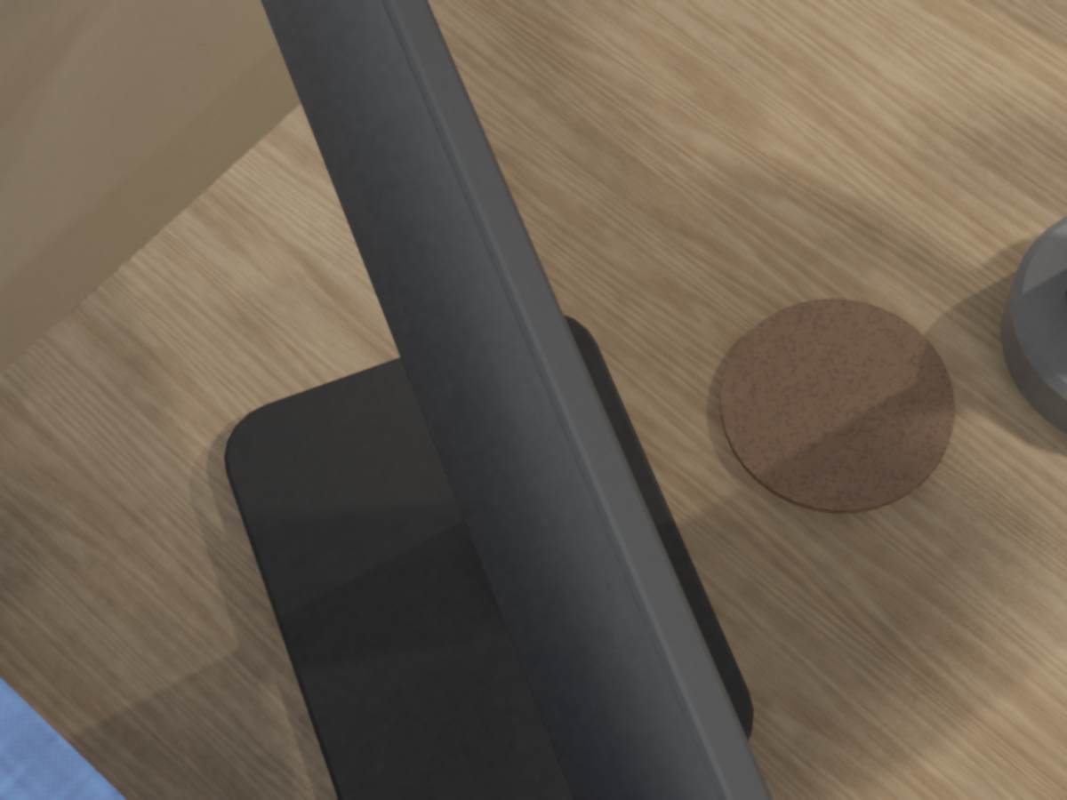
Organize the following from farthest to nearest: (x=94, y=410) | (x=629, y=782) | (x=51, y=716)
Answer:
(x=94, y=410) → (x=51, y=716) → (x=629, y=782)

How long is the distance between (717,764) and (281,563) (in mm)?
514

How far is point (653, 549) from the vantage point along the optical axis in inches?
16.58

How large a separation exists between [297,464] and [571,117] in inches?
8.40

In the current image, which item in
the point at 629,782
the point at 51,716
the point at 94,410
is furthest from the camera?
the point at 94,410

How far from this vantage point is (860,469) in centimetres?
91.2

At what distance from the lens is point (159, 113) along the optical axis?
3.635 feet

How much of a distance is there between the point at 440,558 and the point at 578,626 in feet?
1.17

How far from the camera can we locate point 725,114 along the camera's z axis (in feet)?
3.26

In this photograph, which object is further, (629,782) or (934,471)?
(934,471)

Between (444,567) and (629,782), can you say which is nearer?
(629,782)

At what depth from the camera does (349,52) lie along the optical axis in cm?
60.5

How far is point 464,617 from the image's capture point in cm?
88.4

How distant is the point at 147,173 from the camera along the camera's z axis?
3.726 feet

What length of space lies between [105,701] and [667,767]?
46.8 cm

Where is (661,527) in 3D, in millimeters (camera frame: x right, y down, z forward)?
(53, 53, 898)

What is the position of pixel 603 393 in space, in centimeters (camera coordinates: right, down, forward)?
(3.0, -0.3, 92.5)

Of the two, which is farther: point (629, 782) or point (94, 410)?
point (94, 410)

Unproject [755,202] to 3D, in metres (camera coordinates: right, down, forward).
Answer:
(0.101, -0.090, 0.974)

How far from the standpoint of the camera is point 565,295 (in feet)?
3.14

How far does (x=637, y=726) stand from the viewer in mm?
495

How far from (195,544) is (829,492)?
270mm

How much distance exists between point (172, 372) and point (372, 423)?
0.10 m
